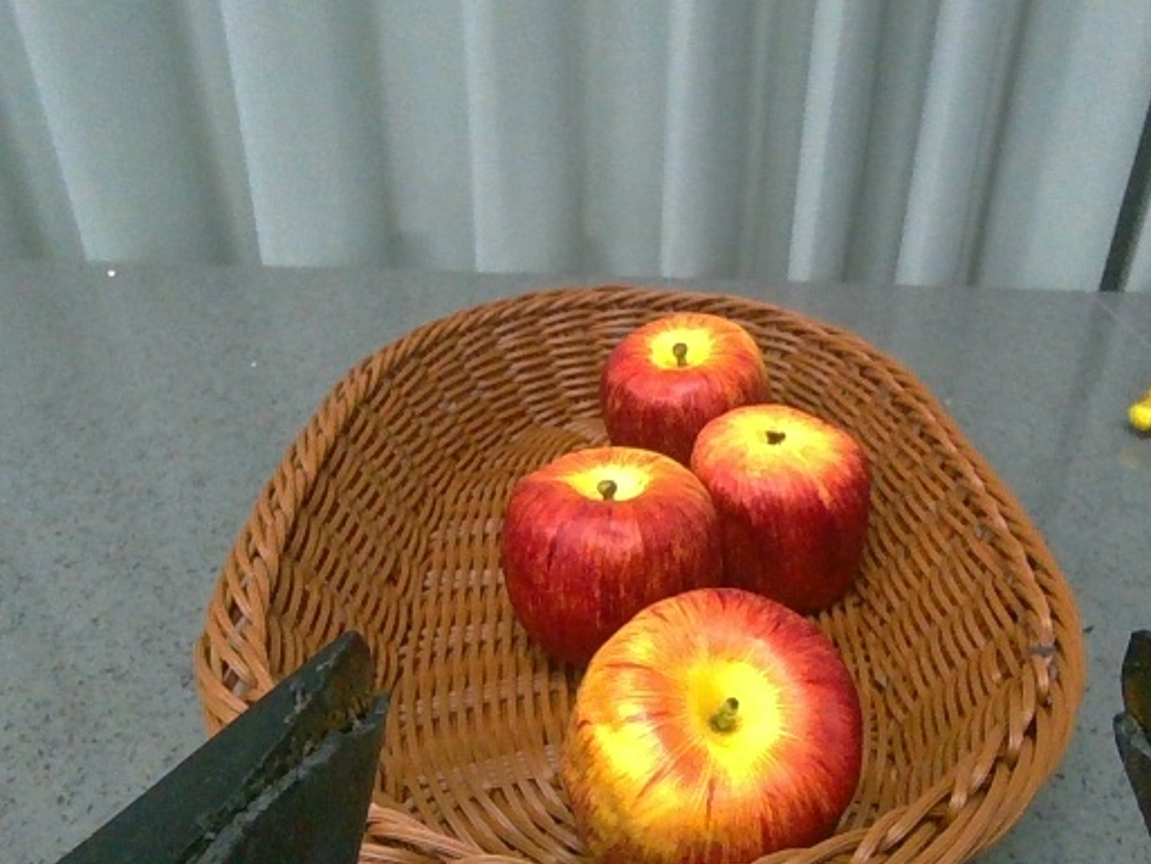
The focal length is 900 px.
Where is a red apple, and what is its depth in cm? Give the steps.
Location: (611, 528)
Opposite edges: (510, 597), (696, 483)
Apparent span = √((696 - 510)² + (597 - 483)²) = 218 px
Actual span ≈ 6.8 cm
Distance = focal length · actual span / apparent span = 900 · 6.8 / 218 = 28.1 cm
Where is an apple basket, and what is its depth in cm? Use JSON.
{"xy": [371, 532], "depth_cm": 32.3}
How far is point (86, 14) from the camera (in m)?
0.60
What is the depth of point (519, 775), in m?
0.26
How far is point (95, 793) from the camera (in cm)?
26.2
